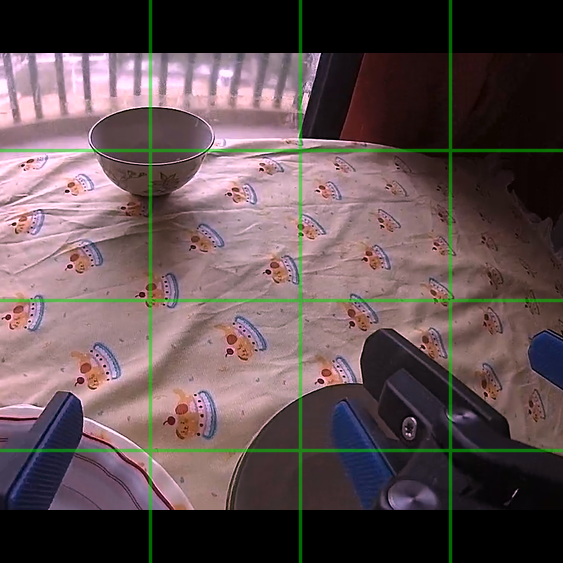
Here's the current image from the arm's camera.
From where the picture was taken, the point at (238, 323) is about 31.1 centimetres away.
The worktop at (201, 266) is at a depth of 33.8 centimetres.
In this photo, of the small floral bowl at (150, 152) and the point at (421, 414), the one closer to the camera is the point at (421, 414).
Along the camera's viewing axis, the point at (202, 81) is 59.7 centimetres out.
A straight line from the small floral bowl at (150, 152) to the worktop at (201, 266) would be 15.6 centimetres long.
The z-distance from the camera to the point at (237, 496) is 15.7 centimetres.
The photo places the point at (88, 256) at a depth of 31.3 centimetres.
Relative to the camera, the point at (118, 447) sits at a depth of 18.4 centimetres.
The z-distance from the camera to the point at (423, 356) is 9.1 centimetres.
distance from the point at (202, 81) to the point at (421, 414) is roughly 66.7 centimetres
